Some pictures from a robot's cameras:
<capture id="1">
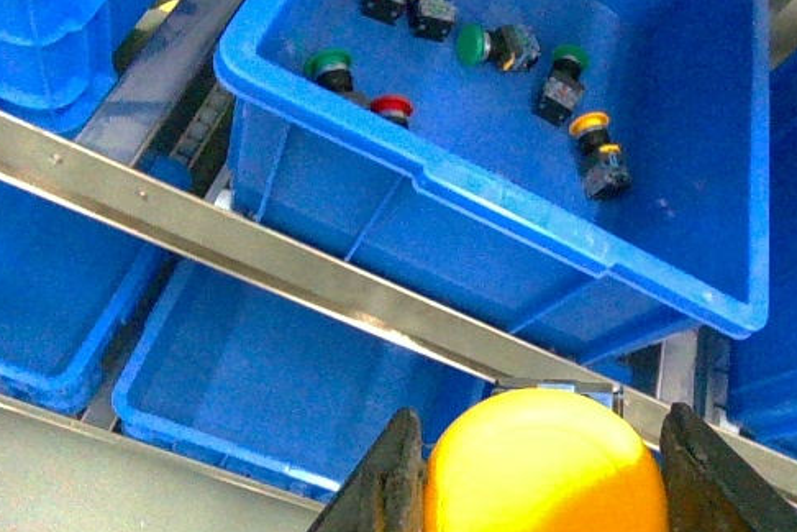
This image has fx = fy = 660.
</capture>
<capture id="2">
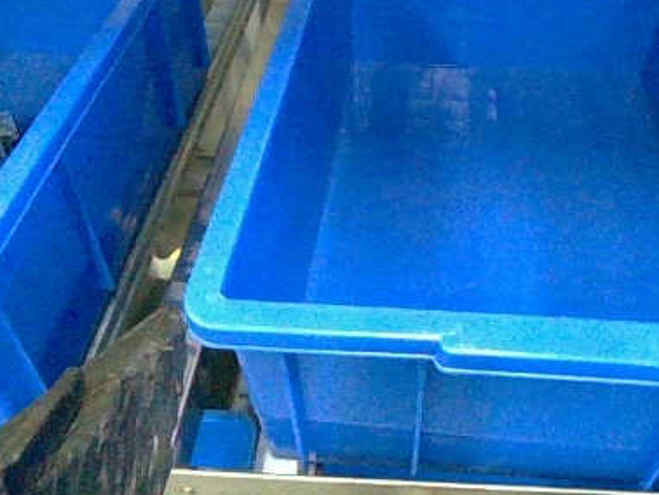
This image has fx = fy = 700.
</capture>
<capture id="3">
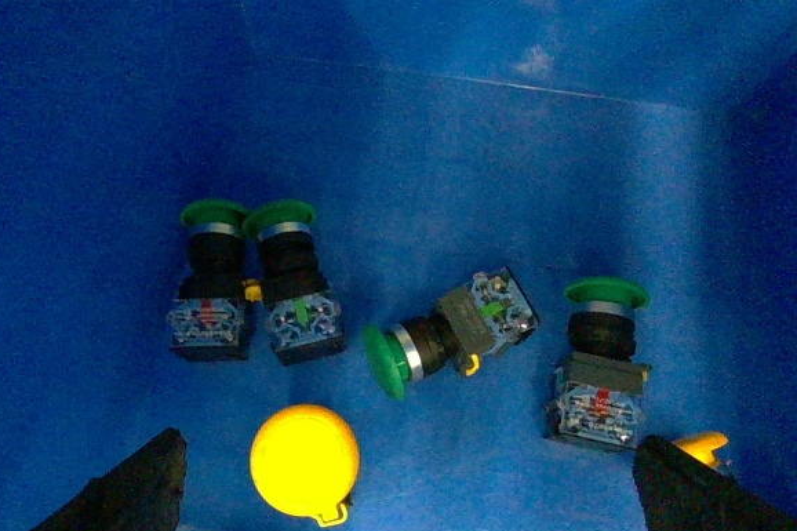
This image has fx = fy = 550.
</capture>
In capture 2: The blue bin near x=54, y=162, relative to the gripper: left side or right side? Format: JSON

{"value": "left"}

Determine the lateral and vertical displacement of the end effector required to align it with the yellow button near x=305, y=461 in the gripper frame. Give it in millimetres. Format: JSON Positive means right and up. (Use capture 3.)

{"right_mm": -26, "up_mm": -67}

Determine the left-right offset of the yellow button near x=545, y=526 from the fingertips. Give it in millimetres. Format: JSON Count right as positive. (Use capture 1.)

{"right_mm": 1}

